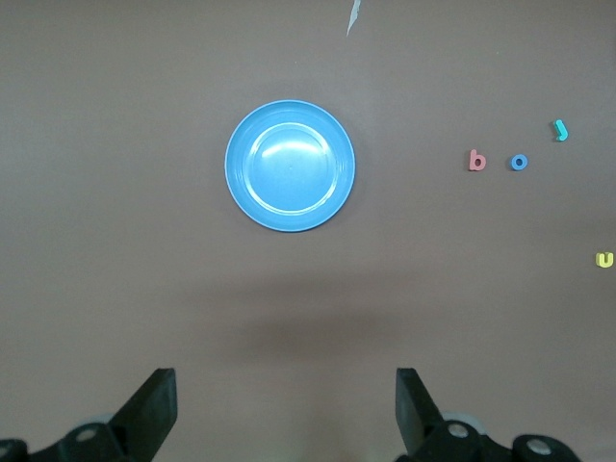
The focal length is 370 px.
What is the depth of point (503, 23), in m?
0.57
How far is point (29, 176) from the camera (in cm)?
58.9
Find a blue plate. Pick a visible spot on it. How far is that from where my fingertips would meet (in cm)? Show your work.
Where the fingertips would meet: pixel (287, 376), depth ~ 16.4 cm
Blue plate: pixel (290, 163), depth ~ 58.1 cm
Ahead = object depth - fingertip depth = 58.1 - 16.4 = 41.7 cm
Right of the fingertips ~ -2.2 cm
Down from the fingertips ~ -17.4 cm
Straight-line distance = sqrt(ahead**2 + right**2 + down**2) = sqrt(41.7**2 + (-2.2)**2 + (-17.4)**2) = 45.2 cm
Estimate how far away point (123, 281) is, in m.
0.61
